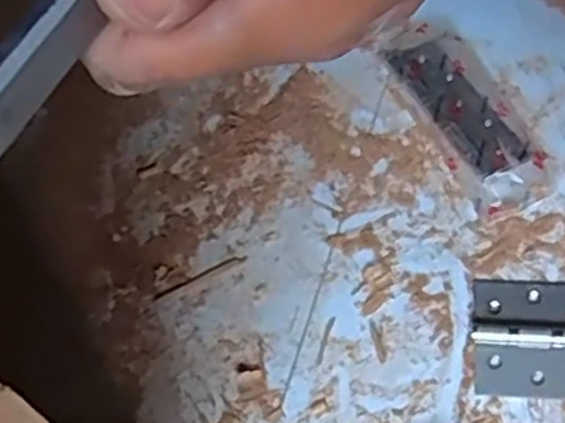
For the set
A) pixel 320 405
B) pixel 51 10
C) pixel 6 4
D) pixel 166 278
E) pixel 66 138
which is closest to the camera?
pixel 51 10

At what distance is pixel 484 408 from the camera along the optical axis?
0.49 m

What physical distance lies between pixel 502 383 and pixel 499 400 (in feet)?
0.04

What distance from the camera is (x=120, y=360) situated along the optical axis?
0.52 metres

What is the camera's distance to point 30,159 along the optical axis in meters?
0.62

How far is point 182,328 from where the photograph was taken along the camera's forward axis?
53.0 centimetres

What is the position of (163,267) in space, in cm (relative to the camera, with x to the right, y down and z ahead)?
(-7.9, 3.7, 55.4)

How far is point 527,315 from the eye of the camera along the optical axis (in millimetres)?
508

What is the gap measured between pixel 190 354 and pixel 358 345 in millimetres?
105

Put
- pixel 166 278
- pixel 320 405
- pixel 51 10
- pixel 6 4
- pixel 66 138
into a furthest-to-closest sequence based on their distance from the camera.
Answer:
1. pixel 6 4
2. pixel 66 138
3. pixel 166 278
4. pixel 320 405
5. pixel 51 10

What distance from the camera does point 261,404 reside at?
0.50m

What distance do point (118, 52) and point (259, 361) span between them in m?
0.36

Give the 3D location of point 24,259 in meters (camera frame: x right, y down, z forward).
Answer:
(-0.174, 0.032, 0.570)

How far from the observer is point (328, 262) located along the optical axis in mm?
546

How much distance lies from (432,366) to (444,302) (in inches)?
1.75

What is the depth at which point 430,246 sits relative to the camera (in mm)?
547

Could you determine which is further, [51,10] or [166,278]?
[166,278]

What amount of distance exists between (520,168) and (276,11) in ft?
1.39

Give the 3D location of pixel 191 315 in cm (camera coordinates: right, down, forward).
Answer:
(-5.8, 6.6, 53.4)

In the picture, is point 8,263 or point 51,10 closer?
point 51,10

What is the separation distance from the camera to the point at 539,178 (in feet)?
1.82

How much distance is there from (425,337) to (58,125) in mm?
320

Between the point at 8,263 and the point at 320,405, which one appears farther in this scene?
the point at 8,263
